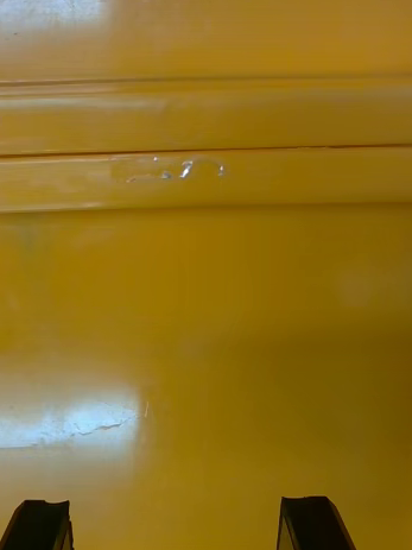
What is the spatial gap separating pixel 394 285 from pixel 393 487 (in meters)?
0.121

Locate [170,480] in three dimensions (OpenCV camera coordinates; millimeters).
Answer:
(-19, 112, 249)

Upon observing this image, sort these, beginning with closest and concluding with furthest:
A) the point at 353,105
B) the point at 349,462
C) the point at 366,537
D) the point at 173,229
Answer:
the point at 353,105 < the point at 173,229 < the point at 349,462 < the point at 366,537

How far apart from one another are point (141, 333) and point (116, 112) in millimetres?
119

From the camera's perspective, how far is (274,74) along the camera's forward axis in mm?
182

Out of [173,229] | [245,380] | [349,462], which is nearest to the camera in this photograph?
[173,229]

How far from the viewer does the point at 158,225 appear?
20.1 centimetres

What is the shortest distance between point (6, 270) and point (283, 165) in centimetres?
13.6

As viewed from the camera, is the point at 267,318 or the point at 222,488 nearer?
the point at 267,318

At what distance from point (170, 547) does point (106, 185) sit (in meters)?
0.231

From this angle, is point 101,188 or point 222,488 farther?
point 222,488

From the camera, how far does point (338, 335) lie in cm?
22.2

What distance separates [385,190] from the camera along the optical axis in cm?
13.4

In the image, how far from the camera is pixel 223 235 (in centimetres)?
20.4

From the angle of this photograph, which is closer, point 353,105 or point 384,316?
point 353,105

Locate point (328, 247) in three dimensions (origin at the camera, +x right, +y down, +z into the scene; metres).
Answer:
(0.053, -0.012, 0.208)

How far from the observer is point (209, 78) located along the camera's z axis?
180mm

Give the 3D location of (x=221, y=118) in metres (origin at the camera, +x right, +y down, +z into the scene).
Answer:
(0.004, -0.041, 0.124)

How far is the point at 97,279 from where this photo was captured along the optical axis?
208 millimetres

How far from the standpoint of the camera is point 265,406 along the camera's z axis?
23.5cm

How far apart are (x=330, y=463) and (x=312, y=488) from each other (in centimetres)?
1.9

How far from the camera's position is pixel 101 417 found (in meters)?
0.233
